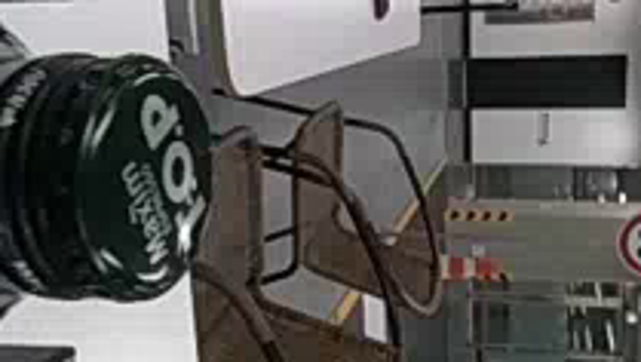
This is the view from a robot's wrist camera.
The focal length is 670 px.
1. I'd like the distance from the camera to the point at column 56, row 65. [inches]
4.2 inches.
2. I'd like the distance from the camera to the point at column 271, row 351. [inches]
39.9 inches.
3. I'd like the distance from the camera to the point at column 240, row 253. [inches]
55.0 inches.
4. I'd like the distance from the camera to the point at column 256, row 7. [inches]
28.9 inches.
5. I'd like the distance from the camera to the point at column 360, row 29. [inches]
46.3 inches.
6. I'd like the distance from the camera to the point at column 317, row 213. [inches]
72.4 inches.
